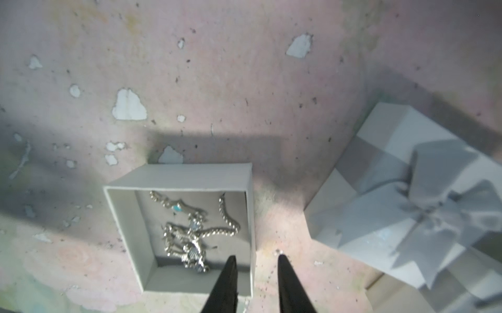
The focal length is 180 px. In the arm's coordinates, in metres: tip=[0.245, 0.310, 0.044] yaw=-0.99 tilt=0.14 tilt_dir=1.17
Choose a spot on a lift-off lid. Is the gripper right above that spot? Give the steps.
Lift-off lid: at (407, 206)
Spot straight below the gripper: (257, 230)
Error right in the image: about 0.074 m
Error up in the image: about 0.031 m
Image right, in the arm's axes = (cos(yaw), sin(yaw)) = (cos(-0.99), sin(-0.99)) = (0.549, -0.836)
Image up, in the arm's axes = (-sin(yaw), cos(yaw)) = (0.836, 0.549)
Move = error right * image right + error up * image up = 0.074 * (0.549, -0.836) + 0.031 * (0.836, 0.549) = (0.067, -0.045) m
Goal = tip + move = (0.245, 0.310) + (0.067, -0.045) = (0.312, 0.265) m
Distance to move = sqrt(0.067^2 + (-0.045)^2) = 0.081 m
Lined up (within 0.02 m)? 0.081 >= 0.02, so no
